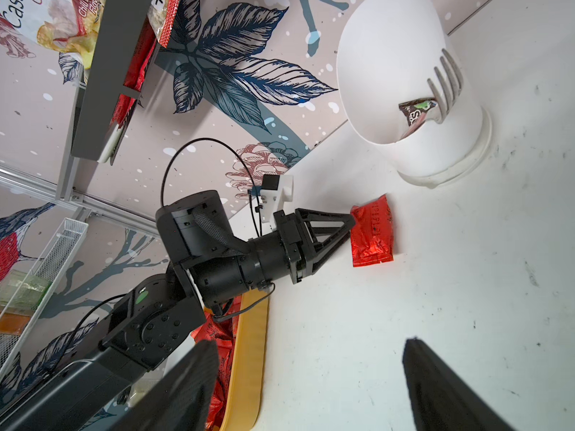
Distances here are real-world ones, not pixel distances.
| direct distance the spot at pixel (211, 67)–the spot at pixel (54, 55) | 30 centimetres |
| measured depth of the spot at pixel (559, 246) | 19 centimetres |
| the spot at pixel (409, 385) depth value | 9 centimetres |
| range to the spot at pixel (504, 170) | 24 centimetres |
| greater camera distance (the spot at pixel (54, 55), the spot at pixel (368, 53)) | the spot at pixel (54, 55) |
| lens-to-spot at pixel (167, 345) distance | 25 centimetres |
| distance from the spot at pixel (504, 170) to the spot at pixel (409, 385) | 26 centimetres |
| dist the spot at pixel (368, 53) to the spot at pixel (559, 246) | 26 centimetres |
